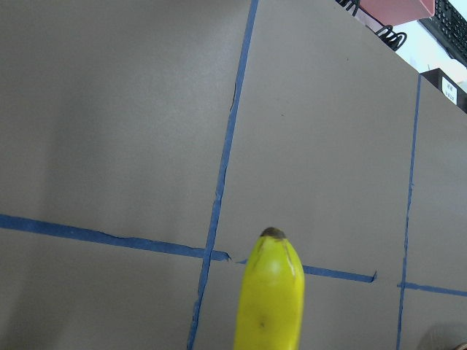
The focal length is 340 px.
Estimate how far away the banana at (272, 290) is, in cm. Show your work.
Actual span: about 3.1 cm
Endpoints: (241, 287), (303, 293)
Apparent span = sqrt((303 - 241)^2 + (293 - 287)^2) = 62 px
Depth = focal length * actual span / apparent span = 340 * 3.1 / 62 = 17.0 cm
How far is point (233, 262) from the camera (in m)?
0.375
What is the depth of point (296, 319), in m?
0.159
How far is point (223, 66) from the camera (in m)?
0.384
